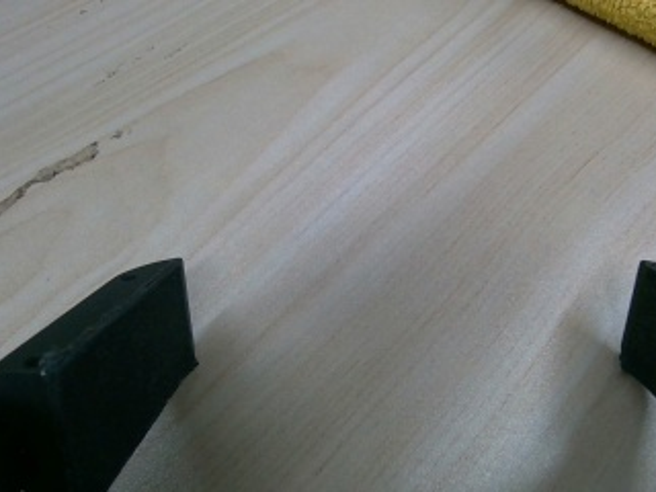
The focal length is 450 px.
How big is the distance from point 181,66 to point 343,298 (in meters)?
0.092

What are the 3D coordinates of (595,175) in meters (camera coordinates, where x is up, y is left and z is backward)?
(0.019, -0.072, -0.114)

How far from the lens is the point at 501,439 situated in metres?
0.088

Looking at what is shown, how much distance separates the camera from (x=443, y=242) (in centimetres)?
10.8

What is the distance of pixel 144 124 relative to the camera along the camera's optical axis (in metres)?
0.132

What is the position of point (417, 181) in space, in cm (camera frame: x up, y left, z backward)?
(1.7, -2.4, -11.7)

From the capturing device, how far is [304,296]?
105mm

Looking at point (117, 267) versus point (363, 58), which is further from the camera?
point (363, 58)

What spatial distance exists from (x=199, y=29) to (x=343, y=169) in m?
0.074

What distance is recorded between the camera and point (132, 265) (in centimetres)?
11.2

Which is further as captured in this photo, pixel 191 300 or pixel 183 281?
pixel 191 300

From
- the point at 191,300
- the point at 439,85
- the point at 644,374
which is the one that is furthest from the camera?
the point at 439,85

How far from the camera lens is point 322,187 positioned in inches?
4.65

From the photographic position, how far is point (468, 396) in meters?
0.092

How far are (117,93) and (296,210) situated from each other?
0.228 ft

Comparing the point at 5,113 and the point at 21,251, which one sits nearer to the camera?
the point at 21,251

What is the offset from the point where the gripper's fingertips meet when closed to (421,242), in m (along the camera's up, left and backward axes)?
(0.008, -0.004, 0.003)

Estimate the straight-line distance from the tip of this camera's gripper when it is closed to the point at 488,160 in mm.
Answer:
40

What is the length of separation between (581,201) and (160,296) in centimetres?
10.2

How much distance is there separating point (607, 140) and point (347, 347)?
0.305ft

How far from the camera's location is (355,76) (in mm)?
135

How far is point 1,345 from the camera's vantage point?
10.5 centimetres

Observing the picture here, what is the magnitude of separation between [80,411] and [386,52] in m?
0.125

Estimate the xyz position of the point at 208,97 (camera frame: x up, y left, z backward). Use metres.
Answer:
(0.044, 0.035, -0.135)

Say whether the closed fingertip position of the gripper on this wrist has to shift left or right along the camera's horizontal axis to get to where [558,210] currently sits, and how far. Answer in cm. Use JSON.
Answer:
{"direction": "right", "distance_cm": 4.0}

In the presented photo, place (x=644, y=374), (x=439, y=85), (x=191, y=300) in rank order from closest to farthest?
(x=644, y=374), (x=191, y=300), (x=439, y=85)

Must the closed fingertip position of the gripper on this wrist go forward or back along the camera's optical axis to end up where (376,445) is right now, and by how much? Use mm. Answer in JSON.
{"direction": "back", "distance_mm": 23}
